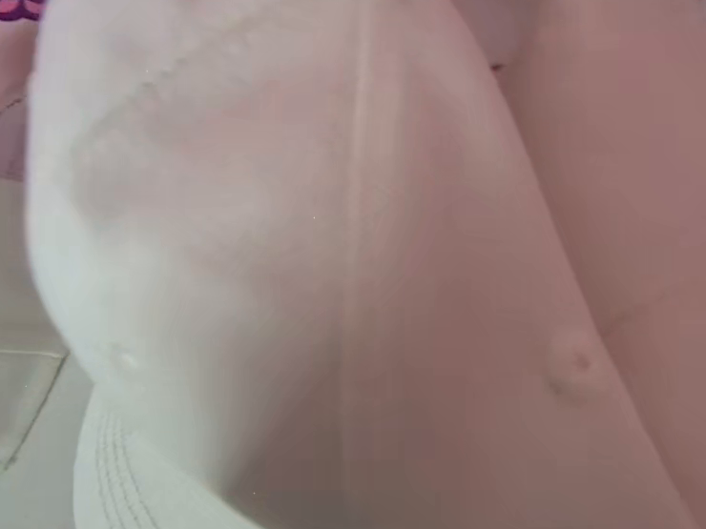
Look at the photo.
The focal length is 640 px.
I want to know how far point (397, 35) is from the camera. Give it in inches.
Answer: 4.0
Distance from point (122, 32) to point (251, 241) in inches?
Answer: 1.8
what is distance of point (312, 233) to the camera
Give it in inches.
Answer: 3.9
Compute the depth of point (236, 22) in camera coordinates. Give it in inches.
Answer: 4.4
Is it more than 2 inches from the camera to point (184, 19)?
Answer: yes
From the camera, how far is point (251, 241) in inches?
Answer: 4.0
